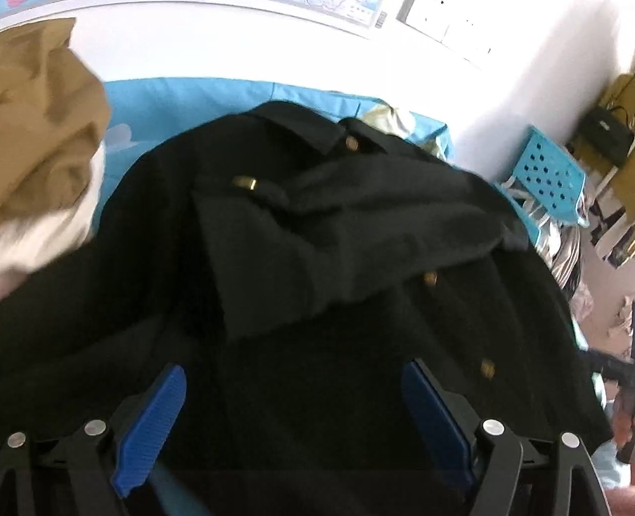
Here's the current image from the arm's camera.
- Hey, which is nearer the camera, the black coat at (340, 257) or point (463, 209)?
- the black coat at (340, 257)
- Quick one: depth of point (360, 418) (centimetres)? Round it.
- 14 cm
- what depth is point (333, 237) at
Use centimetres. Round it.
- 17 cm
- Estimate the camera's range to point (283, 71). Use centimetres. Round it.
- 33 cm
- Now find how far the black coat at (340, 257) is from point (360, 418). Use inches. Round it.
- 3 in
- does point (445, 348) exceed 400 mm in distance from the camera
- no
